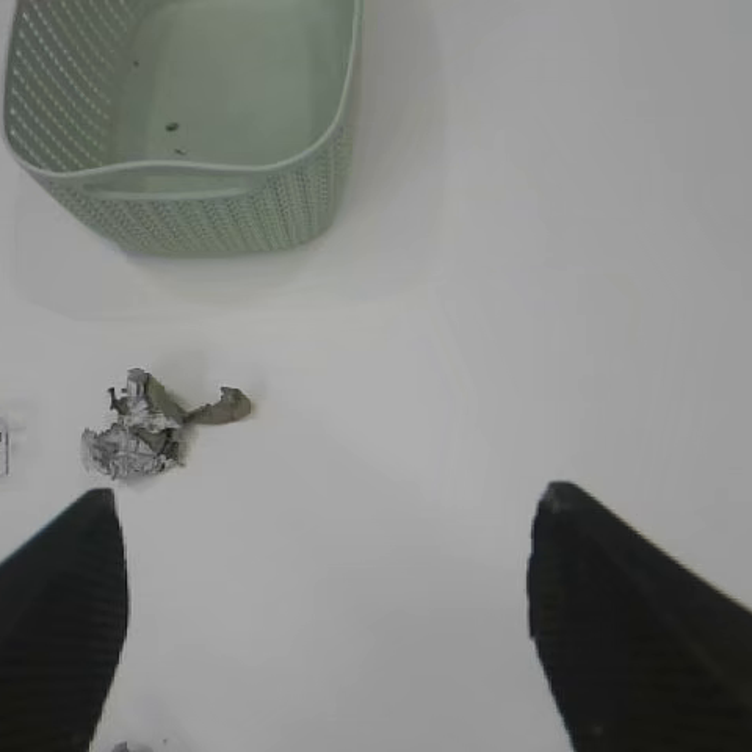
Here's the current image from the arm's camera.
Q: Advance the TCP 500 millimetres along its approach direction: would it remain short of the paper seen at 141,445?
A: No.
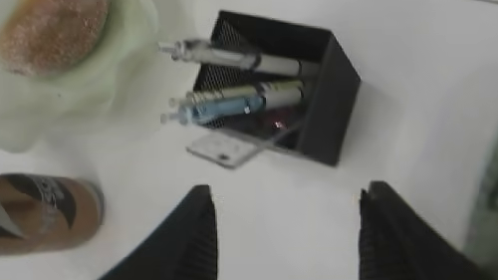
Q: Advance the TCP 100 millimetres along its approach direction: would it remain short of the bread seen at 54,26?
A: Yes.
